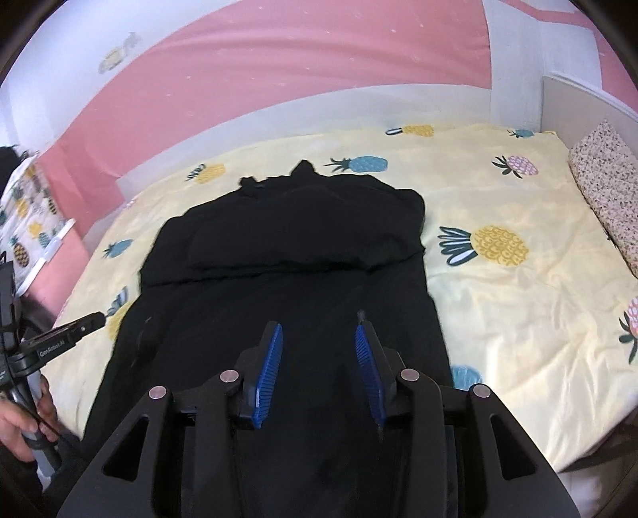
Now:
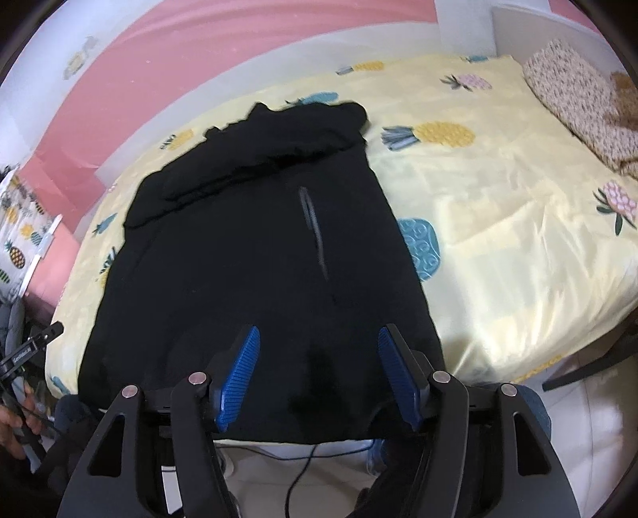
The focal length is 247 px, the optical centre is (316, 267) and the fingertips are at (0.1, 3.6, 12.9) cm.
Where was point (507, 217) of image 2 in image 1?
[545, 365]
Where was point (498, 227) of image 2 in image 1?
[535, 377]
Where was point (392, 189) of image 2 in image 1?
[449, 324]
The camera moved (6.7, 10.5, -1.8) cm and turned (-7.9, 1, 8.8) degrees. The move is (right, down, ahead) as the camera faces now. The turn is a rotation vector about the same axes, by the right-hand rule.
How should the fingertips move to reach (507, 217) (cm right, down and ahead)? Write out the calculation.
Same point in image 1: (545, 365)
Lens distortion: too large to triangulate
Depth ~ 21.2 cm
Right of the camera ~ 21.5 cm
Down from the camera ~ -5.7 cm
Offset = (right, down, depth) - fingertips = (21.5, -5.7, 21.2) - (0.1, 3.6, 12.9) = (21.4, -9.3, 8.3) cm
If I closed now, would that point be between the fingertips? no
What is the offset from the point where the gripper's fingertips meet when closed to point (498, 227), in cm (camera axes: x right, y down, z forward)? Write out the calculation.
Same point in image 1: (535, 377)
Lens distortion: too large to triangulate
Depth ~ 20.9 cm
Right of the camera ~ 19.5 cm
Down from the camera ~ -4.3 cm
Offset = (right, down, depth) - fingertips = (19.5, -4.3, 20.9) - (0.1, 3.6, 12.9) = (19.4, -7.9, 8.0) cm
If I closed now, would that point be between the fingertips? no
